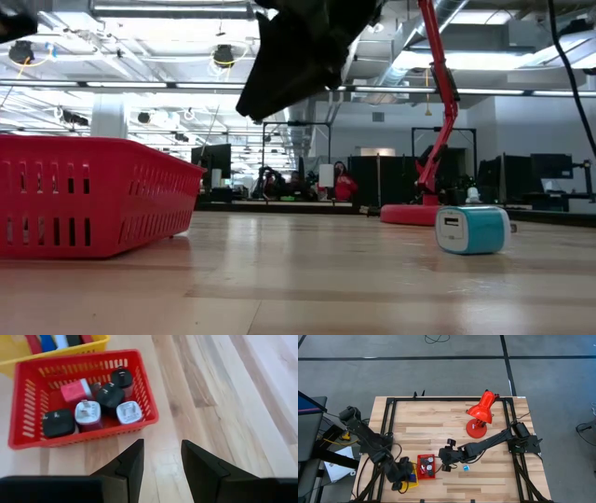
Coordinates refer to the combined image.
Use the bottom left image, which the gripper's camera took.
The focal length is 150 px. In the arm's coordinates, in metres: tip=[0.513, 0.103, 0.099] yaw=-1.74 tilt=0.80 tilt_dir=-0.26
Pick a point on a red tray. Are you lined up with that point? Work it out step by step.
Red tray: pixel (28, 436)
Going straight down, the gripper lands at: (149, 467)
Offset right in the image ≈ -0.139 m
Offset up in the image ≈ 0.026 m
Image right, in the arm's axes = (cos(yaw), sin(yaw)) = (cos(-1.74), sin(-1.74)) = (-0.168, -0.986)
Image up, in the arm's axes = (-sin(yaw), cos(yaw)) = (0.986, -0.168)
Move = offset right × image right + offset up × image up = -0.139 × (-0.168, -0.986) + 0.026 × (0.986, -0.168) = (0.049, 0.133) m
New position = tip + move = (0.513, 0.103) + (0.049, 0.133) = (0.562, 0.236) m
Distance to move = √(0.049² + 0.133²) = 0.142 m
Lined up (within 0.02 m)? 0.142 ≥ 0.02, so no
